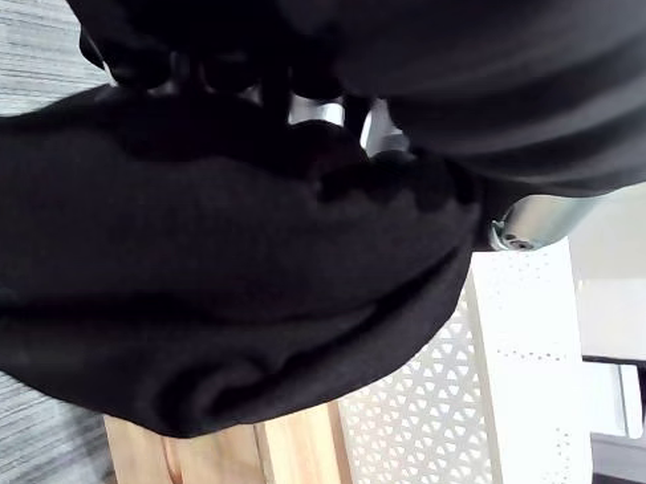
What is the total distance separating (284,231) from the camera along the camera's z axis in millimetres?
80

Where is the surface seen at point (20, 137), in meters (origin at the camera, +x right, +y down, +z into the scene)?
(-0.064, -0.022, 0.085)

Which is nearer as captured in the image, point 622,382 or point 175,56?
point 175,56

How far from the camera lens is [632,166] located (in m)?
0.063

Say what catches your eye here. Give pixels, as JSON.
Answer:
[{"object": "black cloth", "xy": [159, 280]}]

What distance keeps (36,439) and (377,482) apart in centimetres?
47.7

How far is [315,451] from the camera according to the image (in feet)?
1.172

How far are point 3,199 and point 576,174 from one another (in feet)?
0.365

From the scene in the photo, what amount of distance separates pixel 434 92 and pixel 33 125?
8.4 cm

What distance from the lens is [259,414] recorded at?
8.8 cm

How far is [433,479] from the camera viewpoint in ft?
1.051

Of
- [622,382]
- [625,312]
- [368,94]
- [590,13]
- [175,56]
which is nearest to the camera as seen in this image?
[590,13]

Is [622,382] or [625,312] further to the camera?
[622,382]

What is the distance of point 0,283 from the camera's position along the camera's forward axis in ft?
0.284

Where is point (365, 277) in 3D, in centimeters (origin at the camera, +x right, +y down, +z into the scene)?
(0.9, 0.7, 8.4)

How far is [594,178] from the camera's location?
68mm

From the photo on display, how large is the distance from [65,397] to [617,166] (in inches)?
4.77

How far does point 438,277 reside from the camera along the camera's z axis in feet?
0.297
